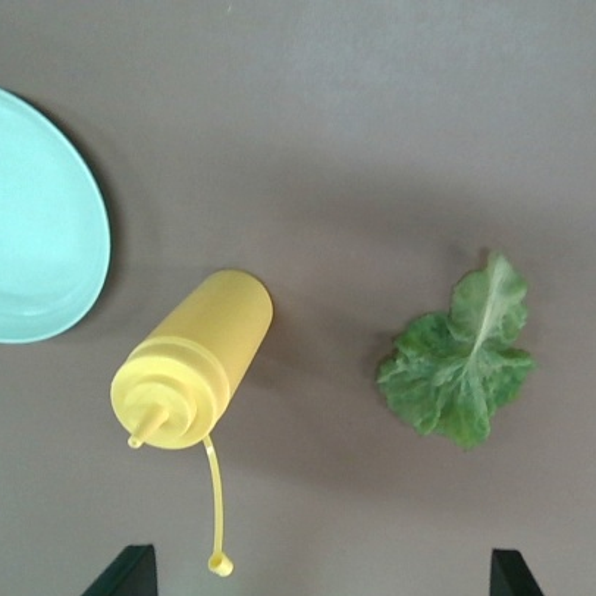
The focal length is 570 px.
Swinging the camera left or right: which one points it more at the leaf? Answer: right
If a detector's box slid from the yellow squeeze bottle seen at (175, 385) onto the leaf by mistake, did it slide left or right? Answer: right
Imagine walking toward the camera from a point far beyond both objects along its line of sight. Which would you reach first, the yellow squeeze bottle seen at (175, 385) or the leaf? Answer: the leaf
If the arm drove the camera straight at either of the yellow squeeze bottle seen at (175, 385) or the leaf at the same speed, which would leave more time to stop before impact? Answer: the leaf
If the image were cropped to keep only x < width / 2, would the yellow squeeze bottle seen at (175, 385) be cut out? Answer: no
